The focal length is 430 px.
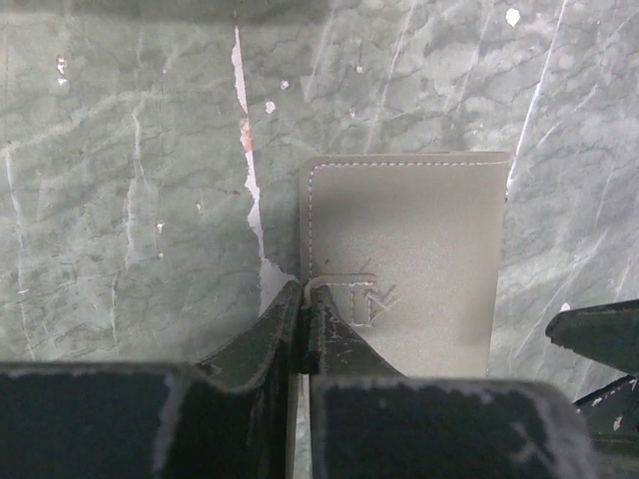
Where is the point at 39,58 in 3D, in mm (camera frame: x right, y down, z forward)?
(-73, -47, 113)

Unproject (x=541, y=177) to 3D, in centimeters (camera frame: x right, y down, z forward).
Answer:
(10.8, -3.0, 20.6)

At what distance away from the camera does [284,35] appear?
0.138 meters

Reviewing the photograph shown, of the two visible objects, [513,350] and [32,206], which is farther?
[513,350]

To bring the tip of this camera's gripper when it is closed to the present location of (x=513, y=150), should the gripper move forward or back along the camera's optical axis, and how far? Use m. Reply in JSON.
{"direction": "forward", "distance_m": 0.044}

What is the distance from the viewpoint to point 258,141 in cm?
14.3

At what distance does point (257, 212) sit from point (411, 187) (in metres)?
0.053

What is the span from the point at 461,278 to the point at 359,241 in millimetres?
41

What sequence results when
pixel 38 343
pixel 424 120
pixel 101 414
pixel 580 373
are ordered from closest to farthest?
pixel 101 414 < pixel 38 343 < pixel 424 120 < pixel 580 373

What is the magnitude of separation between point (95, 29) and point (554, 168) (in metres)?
0.200

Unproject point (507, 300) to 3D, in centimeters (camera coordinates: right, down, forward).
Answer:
(9.6, 3.1, 21.8)

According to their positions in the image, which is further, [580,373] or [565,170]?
[580,373]

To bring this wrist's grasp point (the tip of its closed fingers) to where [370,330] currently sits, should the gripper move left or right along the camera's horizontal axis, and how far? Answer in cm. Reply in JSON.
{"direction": "right", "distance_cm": 2.2}

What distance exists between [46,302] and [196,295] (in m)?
0.044

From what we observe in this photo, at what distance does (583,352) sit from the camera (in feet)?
0.528

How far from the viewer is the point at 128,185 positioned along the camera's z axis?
0.130 m

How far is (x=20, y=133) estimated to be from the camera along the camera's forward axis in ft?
0.378

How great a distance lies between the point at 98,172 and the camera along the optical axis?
0.412ft

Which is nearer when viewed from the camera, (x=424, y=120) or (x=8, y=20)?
(x=8, y=20)

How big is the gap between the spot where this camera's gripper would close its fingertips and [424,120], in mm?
82

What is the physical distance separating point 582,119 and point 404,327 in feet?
0.470

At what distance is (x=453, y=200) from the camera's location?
0.485ft

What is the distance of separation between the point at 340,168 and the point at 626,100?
17.8 cm

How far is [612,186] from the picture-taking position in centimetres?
23.2

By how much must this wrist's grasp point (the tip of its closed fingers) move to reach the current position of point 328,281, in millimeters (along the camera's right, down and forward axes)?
(7, -4, 1)

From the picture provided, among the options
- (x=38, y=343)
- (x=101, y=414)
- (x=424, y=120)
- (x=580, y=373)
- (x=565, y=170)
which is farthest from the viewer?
(x=580, y=373)

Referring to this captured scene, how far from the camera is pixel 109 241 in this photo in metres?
0.131
